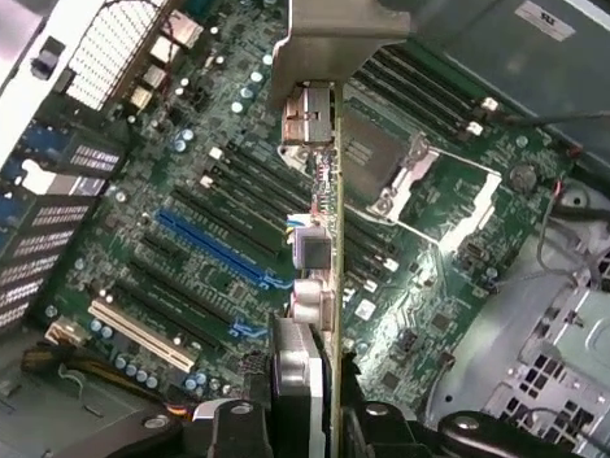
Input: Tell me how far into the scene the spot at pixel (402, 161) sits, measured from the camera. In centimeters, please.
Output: 38.0 cm.
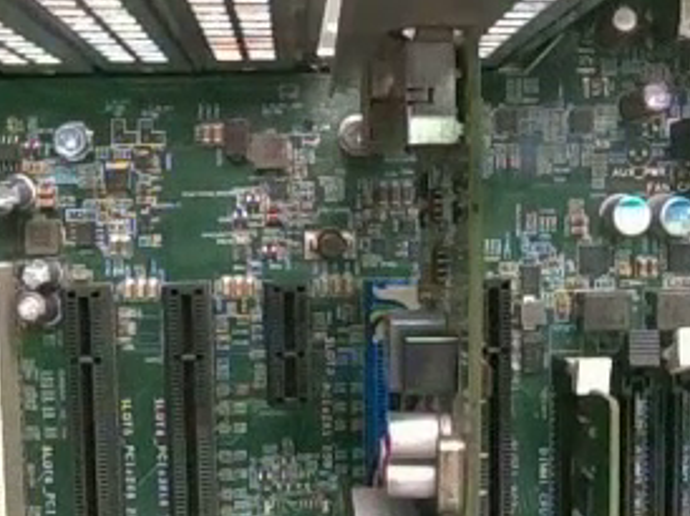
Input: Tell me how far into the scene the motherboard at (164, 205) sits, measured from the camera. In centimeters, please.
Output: 20.5 cm.
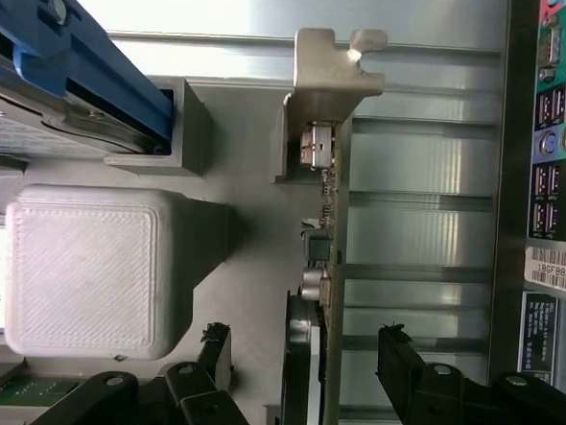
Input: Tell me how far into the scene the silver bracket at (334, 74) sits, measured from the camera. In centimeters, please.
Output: 8.0 cm.
